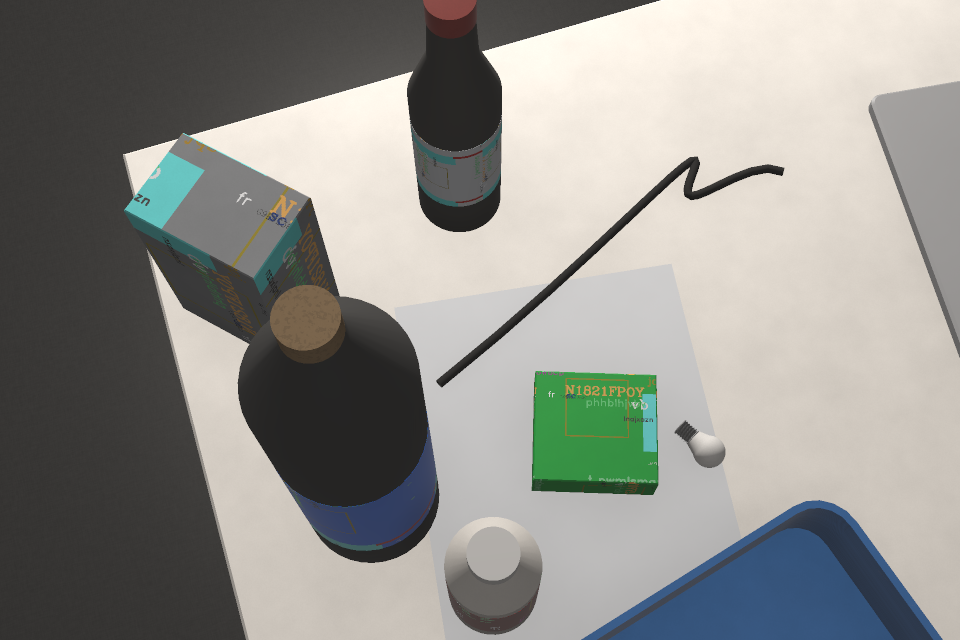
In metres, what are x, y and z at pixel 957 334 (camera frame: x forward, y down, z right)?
(0.819, 0.010, 0.329)

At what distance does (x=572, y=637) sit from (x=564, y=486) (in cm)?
9.5

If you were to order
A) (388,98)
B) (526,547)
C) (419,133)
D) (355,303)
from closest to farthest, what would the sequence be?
(355,303) < (526,547) < (419,133) < (388,98)

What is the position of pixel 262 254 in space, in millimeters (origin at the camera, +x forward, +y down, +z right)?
(692, -38, -127)

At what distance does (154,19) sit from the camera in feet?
6.732

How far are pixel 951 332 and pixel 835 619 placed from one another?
221mm

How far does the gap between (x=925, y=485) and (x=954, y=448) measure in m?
0.034

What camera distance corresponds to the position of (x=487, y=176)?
804 millimetres

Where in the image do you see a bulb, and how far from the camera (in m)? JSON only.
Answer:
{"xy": [702, 445], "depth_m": 0.780}

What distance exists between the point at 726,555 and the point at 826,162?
0.328 m

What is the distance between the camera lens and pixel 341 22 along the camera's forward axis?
204.6 cm

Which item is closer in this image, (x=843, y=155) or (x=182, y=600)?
(x=843, y=155)

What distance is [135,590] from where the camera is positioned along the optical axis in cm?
168.1

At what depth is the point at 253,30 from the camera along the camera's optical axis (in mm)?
2042

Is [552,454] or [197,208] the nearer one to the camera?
[197,208]

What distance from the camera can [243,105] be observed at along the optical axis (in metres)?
1.985

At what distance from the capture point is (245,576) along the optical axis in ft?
2.528

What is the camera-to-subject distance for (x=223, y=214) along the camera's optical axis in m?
0.703
